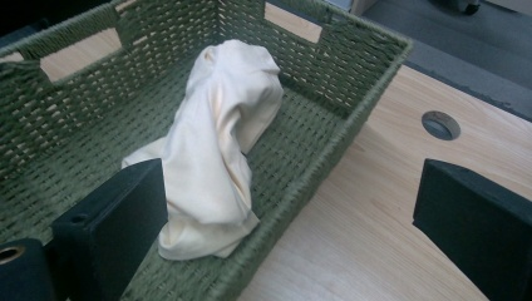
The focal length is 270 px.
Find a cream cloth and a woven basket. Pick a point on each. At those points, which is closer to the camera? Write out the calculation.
Cream cloth: pixel (227, 109), depth ≈ 24.5 cm
Woven basket: pixel (78, 119), depth ≈ 30.4 cm
Depths: 24.5 < 30.4
Closer to the camera: cream cloth
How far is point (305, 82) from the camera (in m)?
0.37
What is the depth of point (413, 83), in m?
0.40
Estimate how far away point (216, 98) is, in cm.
25.2
